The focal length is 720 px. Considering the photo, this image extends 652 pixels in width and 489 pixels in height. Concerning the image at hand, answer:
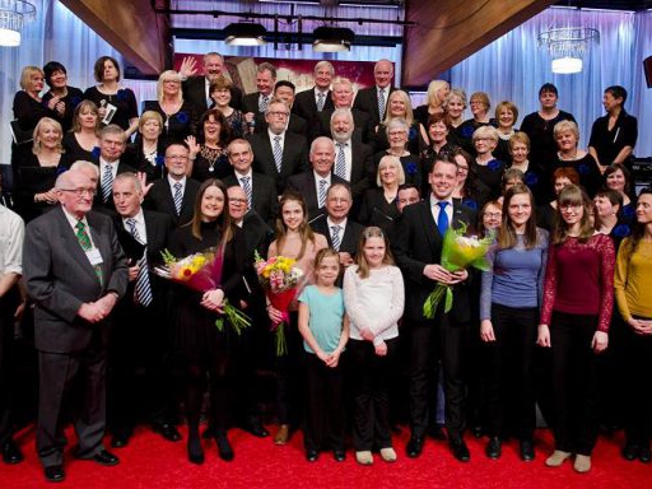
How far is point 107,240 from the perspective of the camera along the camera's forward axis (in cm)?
405

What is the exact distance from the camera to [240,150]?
16.5ft

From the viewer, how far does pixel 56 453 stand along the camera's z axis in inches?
156

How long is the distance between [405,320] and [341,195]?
889mm

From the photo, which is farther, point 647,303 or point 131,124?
point 131,124

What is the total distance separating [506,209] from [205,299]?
1.87m

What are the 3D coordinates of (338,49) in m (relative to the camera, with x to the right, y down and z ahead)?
(0.18, -2.84, 10.45)

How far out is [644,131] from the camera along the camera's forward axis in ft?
38.5

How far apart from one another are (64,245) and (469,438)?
278 centimetres

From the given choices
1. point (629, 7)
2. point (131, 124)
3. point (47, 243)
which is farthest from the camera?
point (629, 7)

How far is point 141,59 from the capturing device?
33.0ft

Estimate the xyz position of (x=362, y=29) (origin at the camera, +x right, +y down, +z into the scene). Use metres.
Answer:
(0.64, -3.76, 12.60)

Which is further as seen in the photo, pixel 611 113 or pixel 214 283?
pixel 611 113

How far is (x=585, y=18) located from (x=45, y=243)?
36.2 ft

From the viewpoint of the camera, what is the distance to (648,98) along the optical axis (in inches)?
463

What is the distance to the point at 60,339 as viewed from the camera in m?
3.88

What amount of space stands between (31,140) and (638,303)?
14.4 ft

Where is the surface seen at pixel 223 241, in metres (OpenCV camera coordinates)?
(-0.60, -0.02, 4.24)

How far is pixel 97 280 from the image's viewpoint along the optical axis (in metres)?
3.94

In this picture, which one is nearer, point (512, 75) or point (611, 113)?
point (611, 113)

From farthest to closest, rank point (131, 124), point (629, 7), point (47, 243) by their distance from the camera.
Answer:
point (629, 7)
point (131, 124)
point (47, 243)

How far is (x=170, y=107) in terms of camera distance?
5.83m

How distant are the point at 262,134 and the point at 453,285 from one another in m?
2.14
